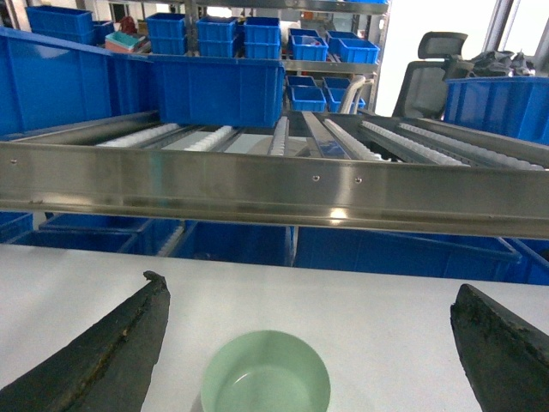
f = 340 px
Which way should you move, and how far in each direction, so you point directly at the green bowl at (266, 371) (inches)?

left 1.1, down 10.7

find the forward offset of the green bowl at (266, 371) from the fingertips along the tool axis
(Unit: inches) Just the number.

6.5

